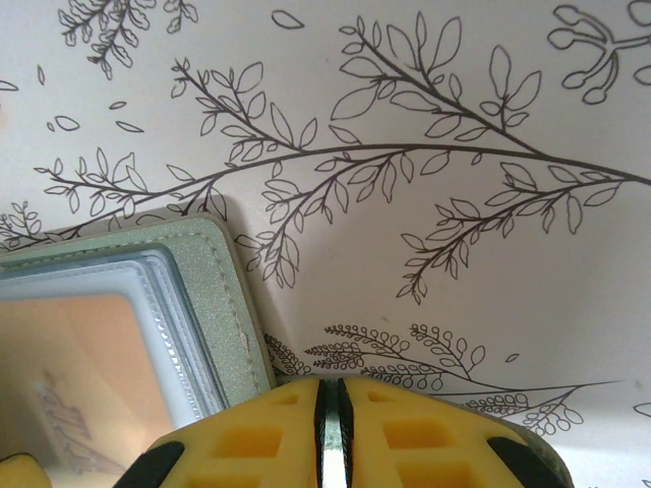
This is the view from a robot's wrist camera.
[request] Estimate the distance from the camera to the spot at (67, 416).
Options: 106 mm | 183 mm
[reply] 106 mm
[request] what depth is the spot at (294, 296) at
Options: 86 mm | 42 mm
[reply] 86 mm
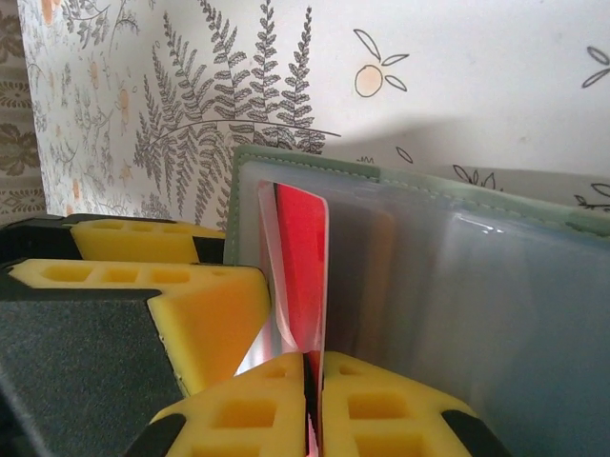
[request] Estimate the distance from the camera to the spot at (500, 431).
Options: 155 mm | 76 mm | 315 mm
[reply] 76 mm
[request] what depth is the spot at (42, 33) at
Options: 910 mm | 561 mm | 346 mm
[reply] 346 mm
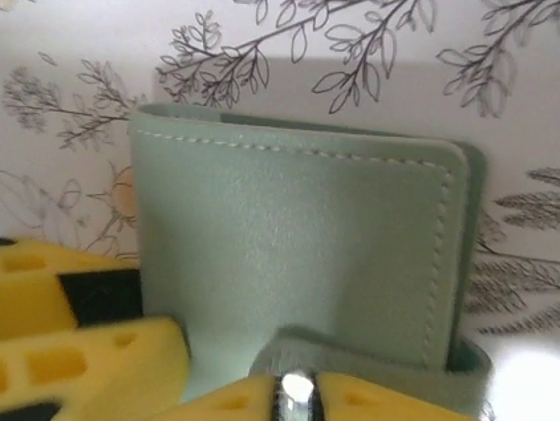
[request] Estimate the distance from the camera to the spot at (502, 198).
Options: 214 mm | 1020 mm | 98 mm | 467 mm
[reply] 98 mm
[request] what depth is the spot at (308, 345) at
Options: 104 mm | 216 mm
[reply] 104 mm
